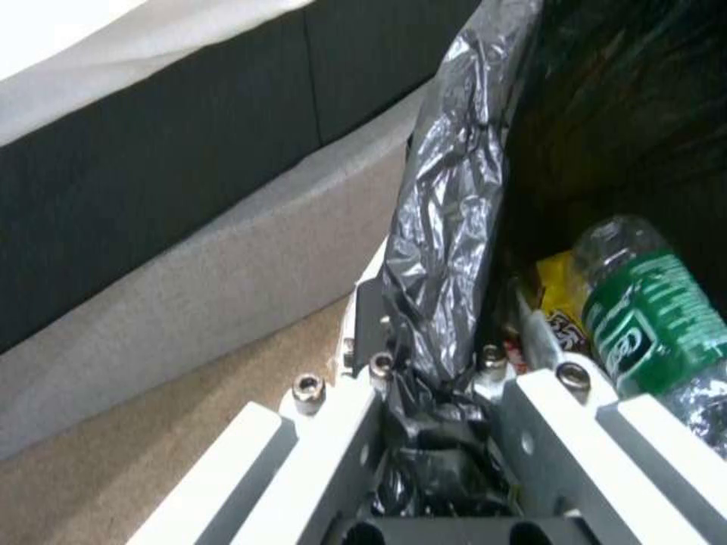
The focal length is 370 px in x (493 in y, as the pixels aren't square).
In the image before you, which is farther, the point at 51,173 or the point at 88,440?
the point at 88,440

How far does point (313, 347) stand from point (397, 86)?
0.902 feet

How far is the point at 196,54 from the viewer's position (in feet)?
0.911

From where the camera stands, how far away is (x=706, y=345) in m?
0.160

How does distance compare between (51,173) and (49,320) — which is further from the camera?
(49,320)

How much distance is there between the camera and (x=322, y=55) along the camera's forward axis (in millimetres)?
359

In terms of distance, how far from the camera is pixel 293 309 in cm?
51.2

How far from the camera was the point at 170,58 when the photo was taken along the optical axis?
0.262 m

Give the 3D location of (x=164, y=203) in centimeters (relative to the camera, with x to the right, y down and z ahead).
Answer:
(-17.3, -5.2, 32.5)

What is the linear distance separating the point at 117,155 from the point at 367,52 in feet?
0.815

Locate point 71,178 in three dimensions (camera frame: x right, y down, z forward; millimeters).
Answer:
(-207, -56, 263)

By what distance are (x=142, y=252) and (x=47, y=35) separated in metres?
0.163

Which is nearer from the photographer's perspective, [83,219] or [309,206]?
[83,219]

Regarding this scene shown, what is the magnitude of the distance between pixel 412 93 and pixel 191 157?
0.913 ft

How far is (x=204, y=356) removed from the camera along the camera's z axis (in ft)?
1.641

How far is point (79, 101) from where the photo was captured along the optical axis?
236 millimetres

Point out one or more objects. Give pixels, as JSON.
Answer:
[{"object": "black liner", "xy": [443, 226]}]

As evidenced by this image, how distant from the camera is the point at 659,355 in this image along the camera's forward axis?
171 mm
